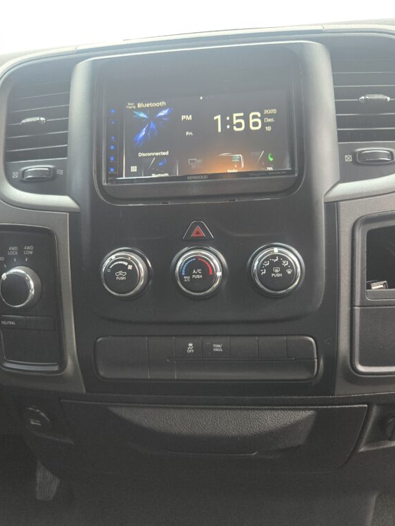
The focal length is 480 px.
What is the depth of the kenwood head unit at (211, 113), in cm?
44.9
